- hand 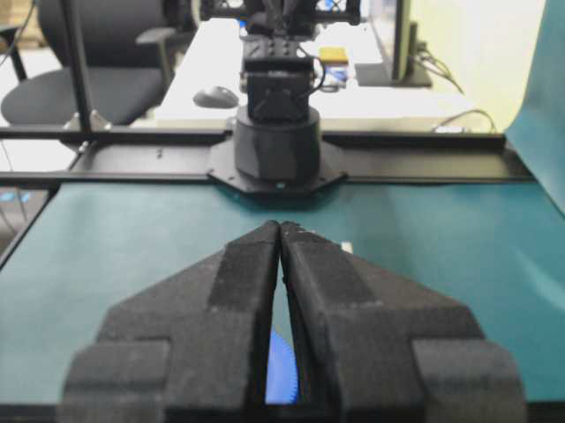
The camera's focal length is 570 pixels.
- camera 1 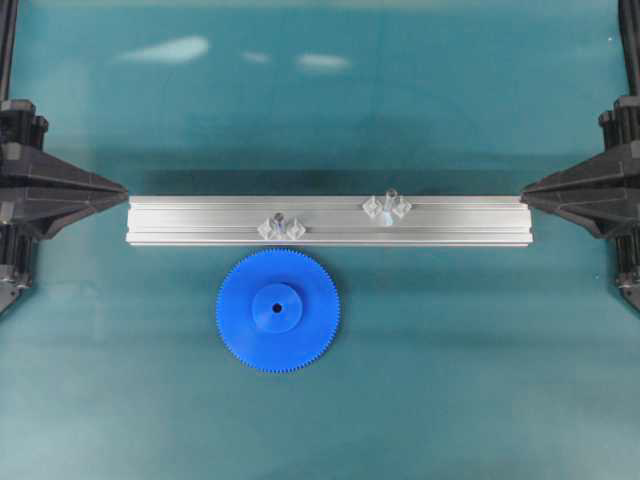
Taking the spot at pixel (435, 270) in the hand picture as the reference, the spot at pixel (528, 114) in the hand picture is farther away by 7.0 inches.
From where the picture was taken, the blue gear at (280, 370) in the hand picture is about 18.9 inches away.
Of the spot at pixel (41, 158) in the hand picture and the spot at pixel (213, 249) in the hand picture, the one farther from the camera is the spot at pixel (41, 158) in the hand picture.
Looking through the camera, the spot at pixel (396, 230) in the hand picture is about 27.8 inches away.
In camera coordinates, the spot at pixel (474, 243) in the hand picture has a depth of 27.0 inches.
